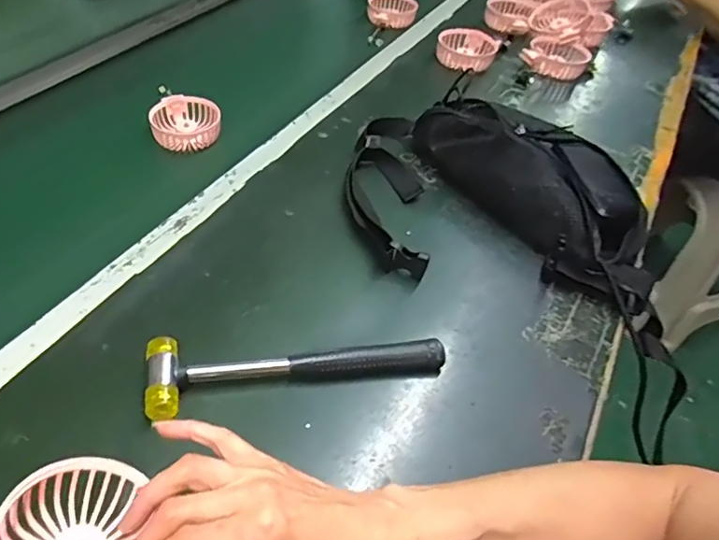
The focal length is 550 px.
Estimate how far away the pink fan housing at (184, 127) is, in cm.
72.0
